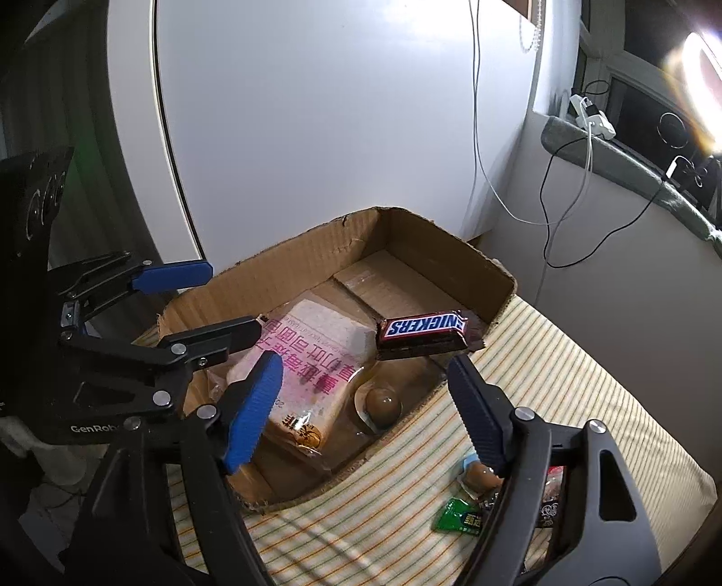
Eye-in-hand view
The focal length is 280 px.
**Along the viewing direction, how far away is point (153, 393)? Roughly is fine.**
around 3 inches

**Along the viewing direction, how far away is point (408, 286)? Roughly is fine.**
around 11 inches

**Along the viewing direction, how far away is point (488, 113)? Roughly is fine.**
around 15 inches

